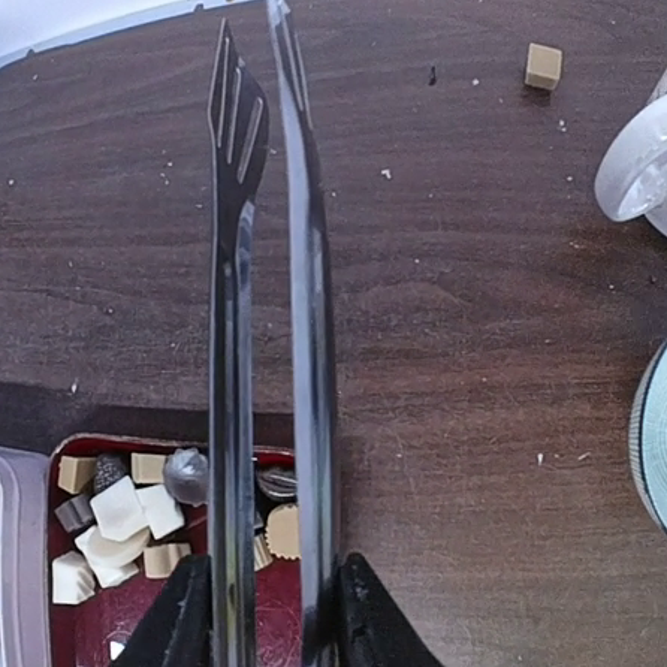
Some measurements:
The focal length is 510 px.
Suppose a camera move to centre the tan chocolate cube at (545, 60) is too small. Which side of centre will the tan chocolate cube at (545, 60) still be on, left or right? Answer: Right
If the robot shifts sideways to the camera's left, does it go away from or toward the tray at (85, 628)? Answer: Toward
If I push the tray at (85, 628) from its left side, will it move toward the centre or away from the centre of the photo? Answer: Toward the centre
